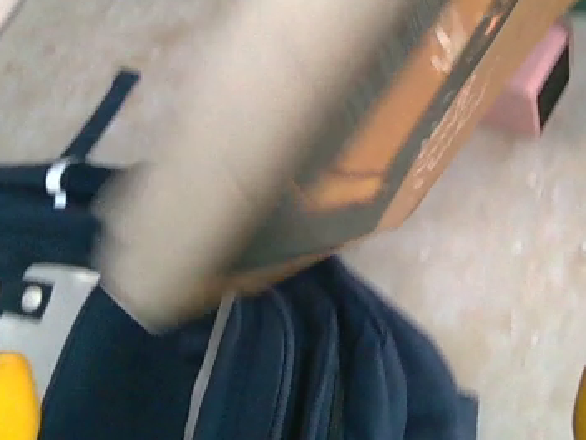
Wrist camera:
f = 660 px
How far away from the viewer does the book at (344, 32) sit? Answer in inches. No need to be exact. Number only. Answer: 4
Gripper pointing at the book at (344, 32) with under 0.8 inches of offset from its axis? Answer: no
